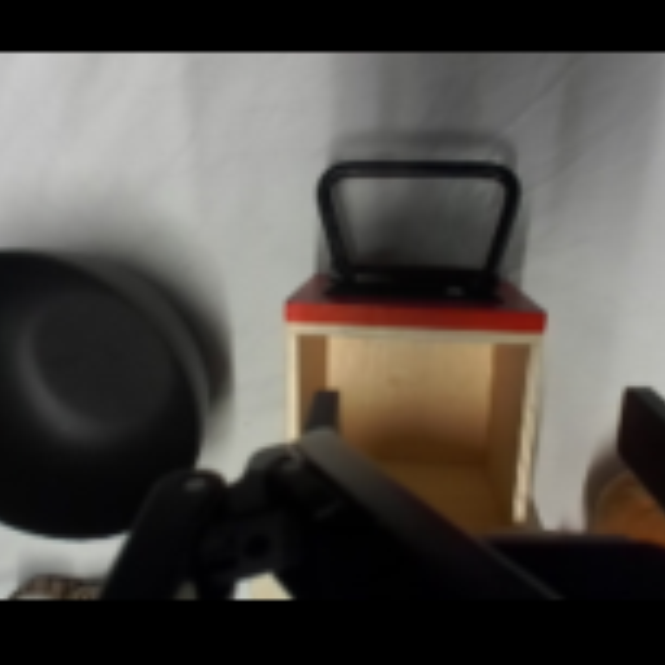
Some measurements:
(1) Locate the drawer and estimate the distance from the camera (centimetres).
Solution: [415, 410], 31.8 centimetres
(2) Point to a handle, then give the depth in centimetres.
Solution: [419, 223], 29.8 centimetres
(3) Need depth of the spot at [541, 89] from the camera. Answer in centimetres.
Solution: 26.7 centimetres
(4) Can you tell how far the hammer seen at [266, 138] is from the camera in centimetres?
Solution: Not in the image
